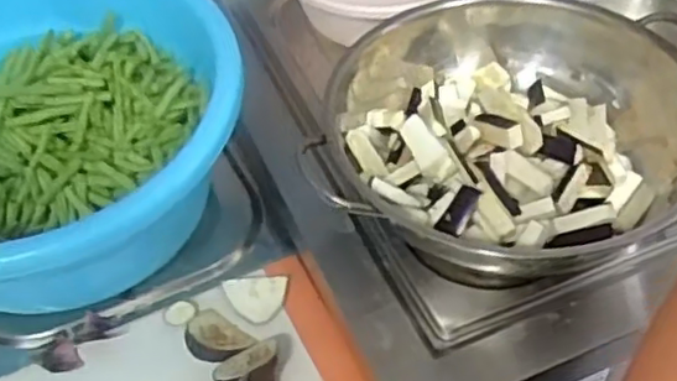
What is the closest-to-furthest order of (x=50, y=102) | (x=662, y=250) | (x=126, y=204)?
1. (x=126, y=204)
2. (x=662, y=250)
3. (x=50, y=102)

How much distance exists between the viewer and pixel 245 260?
753mm

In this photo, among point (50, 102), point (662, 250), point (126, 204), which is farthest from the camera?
point (50, 102)

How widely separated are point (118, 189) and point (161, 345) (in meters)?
0.149

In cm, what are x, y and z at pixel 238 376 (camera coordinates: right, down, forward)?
(-8.0, 15.0, 62.0)

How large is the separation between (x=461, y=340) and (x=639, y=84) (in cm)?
32.5

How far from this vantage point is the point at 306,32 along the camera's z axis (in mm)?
916

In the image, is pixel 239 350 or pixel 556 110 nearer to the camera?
pixel 239 350

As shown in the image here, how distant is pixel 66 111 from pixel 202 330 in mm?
253

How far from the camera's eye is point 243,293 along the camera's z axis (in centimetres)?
71.8

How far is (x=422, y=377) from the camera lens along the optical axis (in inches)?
22.84

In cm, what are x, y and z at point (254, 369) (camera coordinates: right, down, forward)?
(-6.8, 14.5, 62.4)

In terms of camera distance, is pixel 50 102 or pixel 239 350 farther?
pixel 50 102

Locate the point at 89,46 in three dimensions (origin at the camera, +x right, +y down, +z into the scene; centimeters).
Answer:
(-24.7, -14.3, 79.3)

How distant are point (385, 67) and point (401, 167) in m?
0.185

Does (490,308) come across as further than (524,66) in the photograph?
No

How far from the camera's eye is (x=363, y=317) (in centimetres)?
61.1

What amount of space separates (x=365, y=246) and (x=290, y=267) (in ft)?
0.361

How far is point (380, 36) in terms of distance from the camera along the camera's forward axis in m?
0.777

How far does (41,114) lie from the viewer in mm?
755

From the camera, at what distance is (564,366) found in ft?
1.925

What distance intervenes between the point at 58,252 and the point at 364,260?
0.794ft

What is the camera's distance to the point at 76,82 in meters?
0.771
